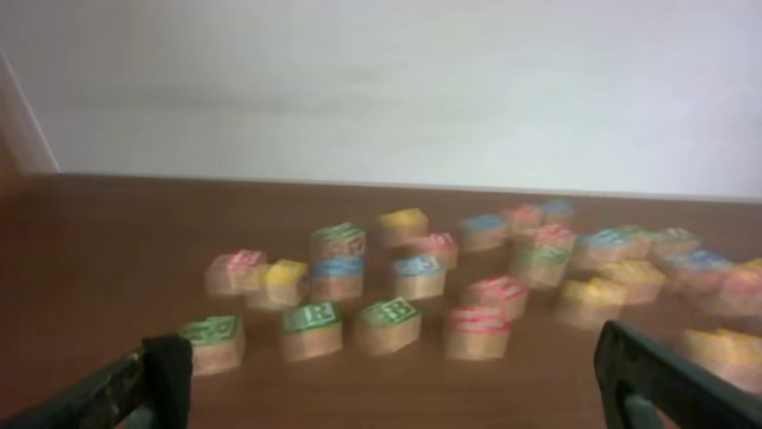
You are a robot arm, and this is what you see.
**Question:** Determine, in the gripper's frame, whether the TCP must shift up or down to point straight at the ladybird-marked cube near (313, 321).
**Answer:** Go down.

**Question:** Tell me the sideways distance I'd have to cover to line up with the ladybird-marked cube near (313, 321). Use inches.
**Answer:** Probably 2 in left.

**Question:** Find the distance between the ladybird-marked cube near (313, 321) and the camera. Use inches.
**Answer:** 13 in.

